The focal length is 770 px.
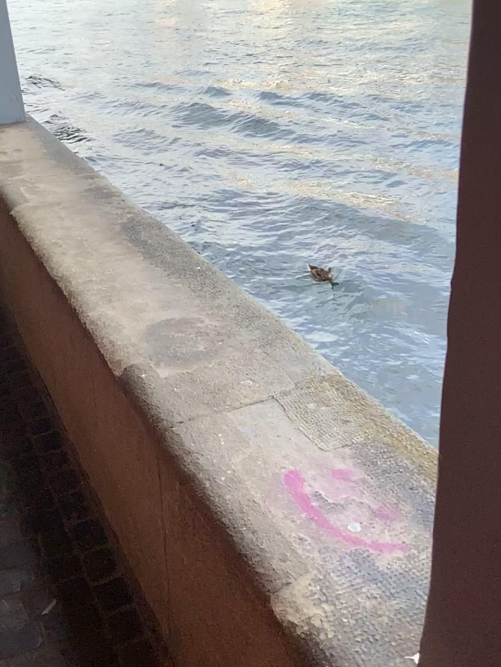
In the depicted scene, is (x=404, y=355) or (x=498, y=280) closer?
(x=498, y=280)

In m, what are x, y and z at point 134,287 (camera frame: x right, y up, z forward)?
(-0.30, 0.12, 1.98)

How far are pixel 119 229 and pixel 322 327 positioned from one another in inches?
34.1

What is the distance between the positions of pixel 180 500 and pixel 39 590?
70 cm

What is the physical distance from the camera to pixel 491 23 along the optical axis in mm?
574

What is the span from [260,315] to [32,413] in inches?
43.1

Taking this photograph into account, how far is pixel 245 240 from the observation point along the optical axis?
7.36 feet

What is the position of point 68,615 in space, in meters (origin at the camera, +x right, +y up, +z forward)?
(-0.42, -0.65, 1.81)

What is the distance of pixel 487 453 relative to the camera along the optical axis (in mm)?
706

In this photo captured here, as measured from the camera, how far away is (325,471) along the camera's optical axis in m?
1.32

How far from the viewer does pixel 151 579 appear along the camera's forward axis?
5.67 feet

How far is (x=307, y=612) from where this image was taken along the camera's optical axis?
3.47 ft

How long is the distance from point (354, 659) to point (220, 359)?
0.76m

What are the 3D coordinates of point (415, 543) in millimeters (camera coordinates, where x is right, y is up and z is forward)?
(241, -306, 1156)

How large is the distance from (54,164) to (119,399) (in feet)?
5.37

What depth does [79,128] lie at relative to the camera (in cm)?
347

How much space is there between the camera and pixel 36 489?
2215mm

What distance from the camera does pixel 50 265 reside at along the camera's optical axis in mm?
2161

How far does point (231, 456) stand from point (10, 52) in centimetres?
318
